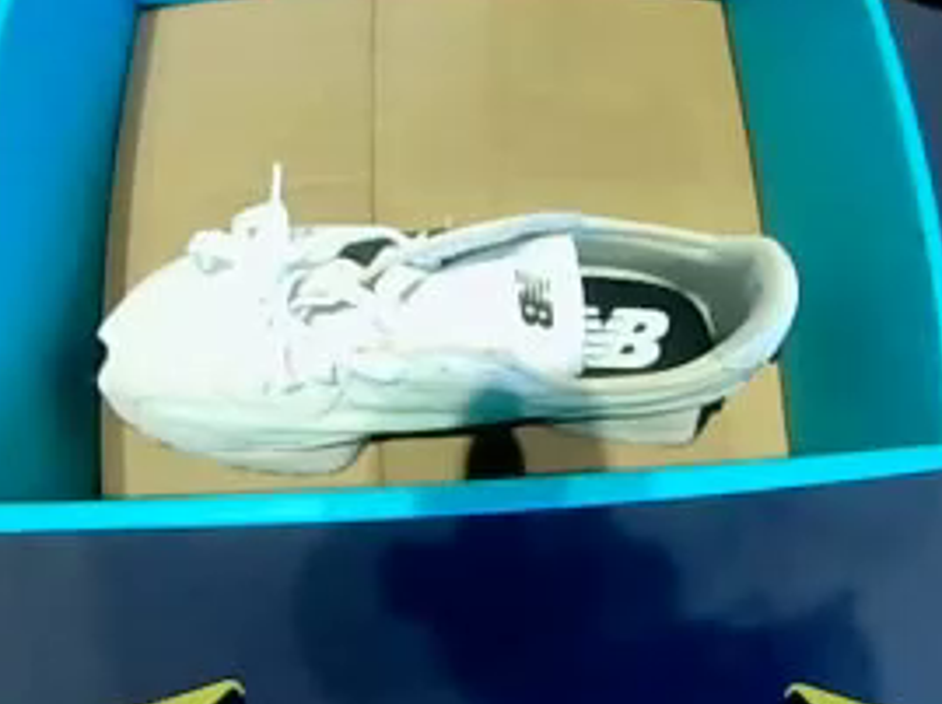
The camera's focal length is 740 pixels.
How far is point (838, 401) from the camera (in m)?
0.323
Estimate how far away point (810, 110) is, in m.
0.320
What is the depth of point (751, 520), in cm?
37.1
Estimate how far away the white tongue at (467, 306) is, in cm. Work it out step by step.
True size: about 6.5 cm
Edge pixels: (400, 306), (583, 306)
Size in pixels = 583 - 400 = 183 px
Depth = focal length * true size / size in pixels = 740 * 6.5 / 183 = 26.3 cm
